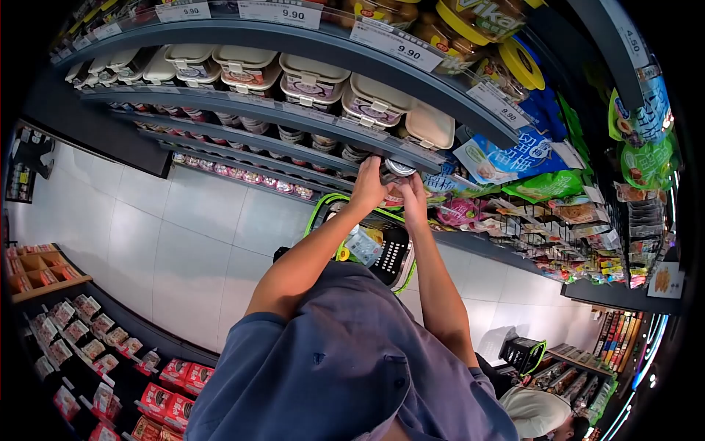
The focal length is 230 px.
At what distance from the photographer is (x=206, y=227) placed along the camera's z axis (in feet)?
4.00

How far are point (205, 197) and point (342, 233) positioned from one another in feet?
4.11

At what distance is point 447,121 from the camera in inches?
15.98

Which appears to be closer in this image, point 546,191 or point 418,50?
point 418,50

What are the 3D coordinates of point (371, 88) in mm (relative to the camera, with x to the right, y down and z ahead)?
(32, -198, 296)

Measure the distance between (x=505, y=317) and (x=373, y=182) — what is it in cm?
239.8

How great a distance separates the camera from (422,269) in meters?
0.45

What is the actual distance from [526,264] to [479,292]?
0.74m

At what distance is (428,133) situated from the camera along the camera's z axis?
388 millimetres

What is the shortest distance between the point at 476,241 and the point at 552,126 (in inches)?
56.35

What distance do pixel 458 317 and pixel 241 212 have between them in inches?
51.87

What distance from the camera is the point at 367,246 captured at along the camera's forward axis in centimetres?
138.4

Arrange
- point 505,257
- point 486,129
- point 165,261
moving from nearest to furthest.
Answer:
point 486,129, point 165,261, point 505,257

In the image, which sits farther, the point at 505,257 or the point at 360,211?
the point at 505,257

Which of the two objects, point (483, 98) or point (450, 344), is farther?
point (450, 344)

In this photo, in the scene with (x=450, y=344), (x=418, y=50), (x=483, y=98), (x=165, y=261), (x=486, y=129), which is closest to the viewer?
(x=418, y=50)

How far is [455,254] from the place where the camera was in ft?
5.30

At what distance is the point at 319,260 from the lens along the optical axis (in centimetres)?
39.0

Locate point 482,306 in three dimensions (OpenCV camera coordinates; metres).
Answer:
(1.219, 0.780, 1.701)

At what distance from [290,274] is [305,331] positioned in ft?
0.35

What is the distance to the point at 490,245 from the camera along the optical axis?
5.186 feet

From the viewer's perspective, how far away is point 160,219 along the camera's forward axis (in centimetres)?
111.5

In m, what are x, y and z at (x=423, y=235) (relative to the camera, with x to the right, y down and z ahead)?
(0.158, 0.030, 0.463)
